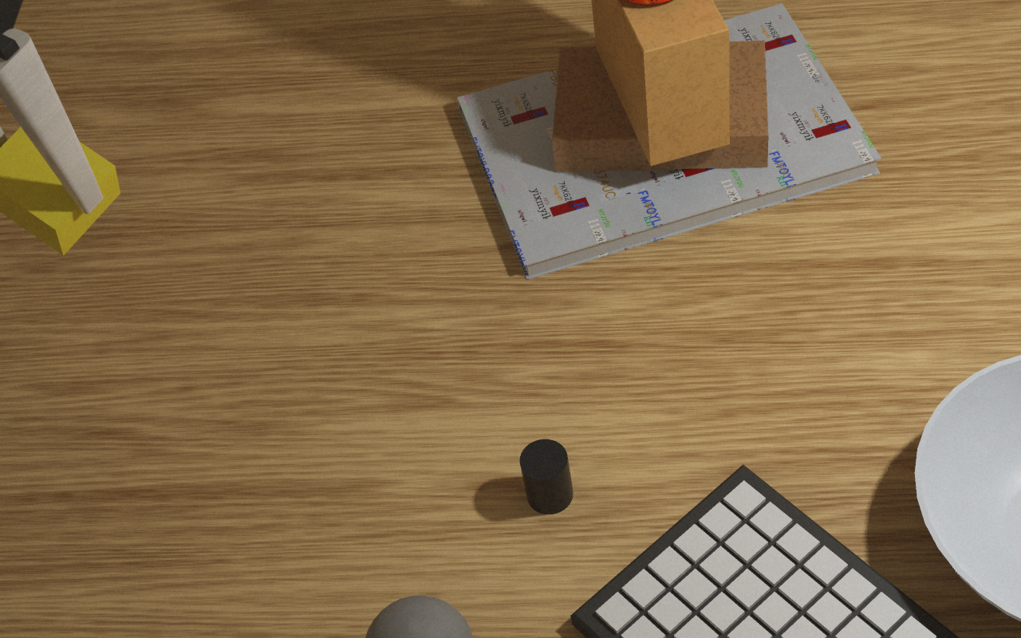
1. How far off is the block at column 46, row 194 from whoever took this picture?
It's about 764 mm away.
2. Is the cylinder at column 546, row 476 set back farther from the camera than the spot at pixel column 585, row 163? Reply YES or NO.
NO
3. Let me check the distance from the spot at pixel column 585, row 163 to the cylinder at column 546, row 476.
Somewhere around 245 mm.
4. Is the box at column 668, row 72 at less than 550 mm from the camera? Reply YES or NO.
NO
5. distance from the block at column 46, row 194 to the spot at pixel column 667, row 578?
The distance is about 372 mm.
